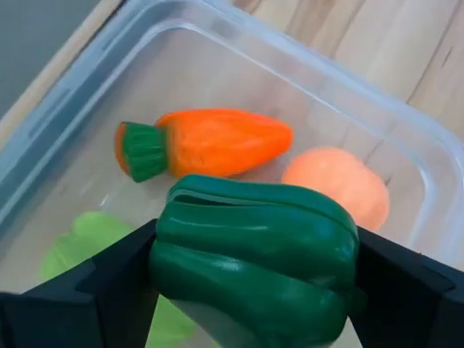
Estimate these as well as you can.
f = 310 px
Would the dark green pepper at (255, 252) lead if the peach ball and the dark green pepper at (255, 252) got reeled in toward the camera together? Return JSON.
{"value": "yes"}
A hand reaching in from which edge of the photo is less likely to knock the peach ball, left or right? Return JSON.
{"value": "left"}
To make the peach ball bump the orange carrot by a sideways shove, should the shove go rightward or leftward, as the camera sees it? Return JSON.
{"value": "leftward"}
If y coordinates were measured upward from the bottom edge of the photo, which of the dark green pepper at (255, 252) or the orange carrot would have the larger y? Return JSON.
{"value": "the orange carrot"}
